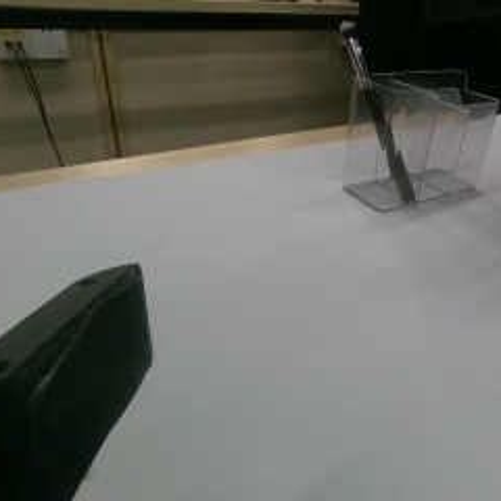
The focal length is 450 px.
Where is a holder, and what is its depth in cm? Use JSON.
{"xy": [439, 115], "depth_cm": 36.3}
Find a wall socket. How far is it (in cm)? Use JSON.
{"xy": [44, 42], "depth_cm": 119.0}
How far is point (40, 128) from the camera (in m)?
1.275
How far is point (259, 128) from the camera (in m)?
1.704
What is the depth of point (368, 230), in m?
0.358
